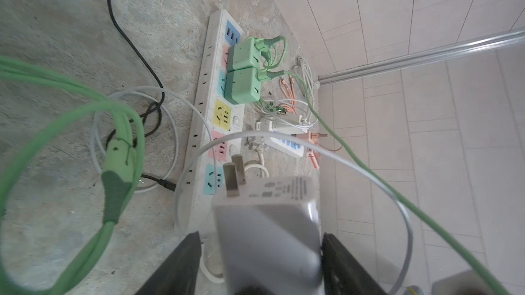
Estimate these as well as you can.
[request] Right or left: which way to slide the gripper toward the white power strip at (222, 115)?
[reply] left
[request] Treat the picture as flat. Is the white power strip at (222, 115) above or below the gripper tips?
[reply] above
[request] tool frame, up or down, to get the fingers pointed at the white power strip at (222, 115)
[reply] down
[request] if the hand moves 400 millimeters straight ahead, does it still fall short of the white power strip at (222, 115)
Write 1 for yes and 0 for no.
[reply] 0
